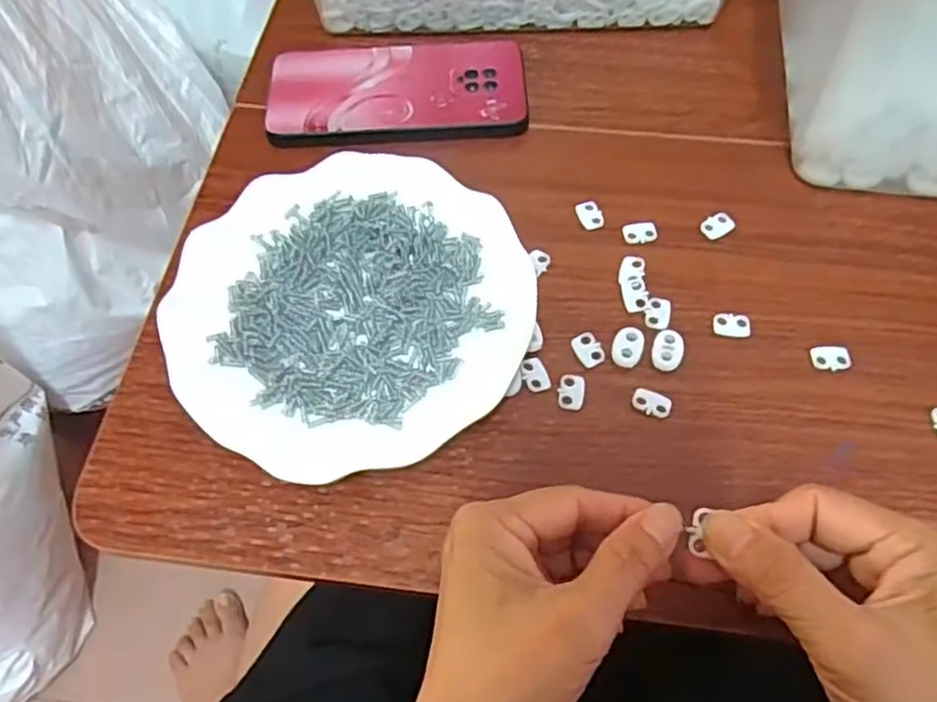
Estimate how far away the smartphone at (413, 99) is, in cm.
44.8
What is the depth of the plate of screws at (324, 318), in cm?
36.2
